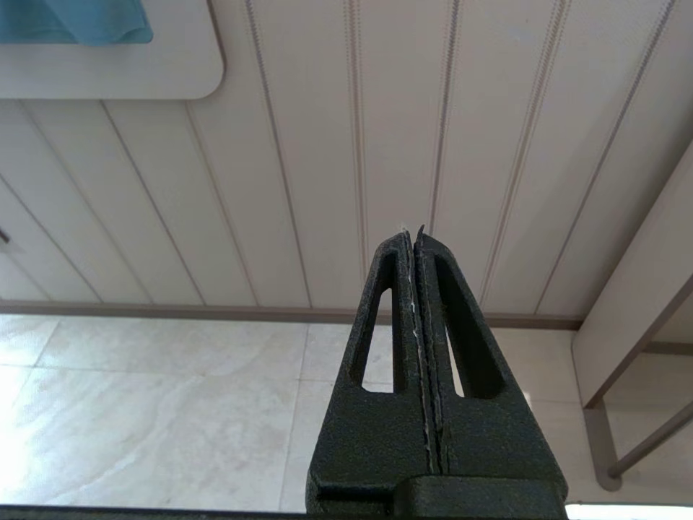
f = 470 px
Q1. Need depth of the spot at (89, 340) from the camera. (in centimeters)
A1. 103.9 cm

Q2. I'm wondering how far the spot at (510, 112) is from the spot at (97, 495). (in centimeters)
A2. 94.9 cm

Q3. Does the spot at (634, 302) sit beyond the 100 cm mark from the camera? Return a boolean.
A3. false

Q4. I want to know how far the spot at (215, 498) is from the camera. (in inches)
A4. 32.1 in

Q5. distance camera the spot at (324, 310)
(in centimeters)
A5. 101.1 cm

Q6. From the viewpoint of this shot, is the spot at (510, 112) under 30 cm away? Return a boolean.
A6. false

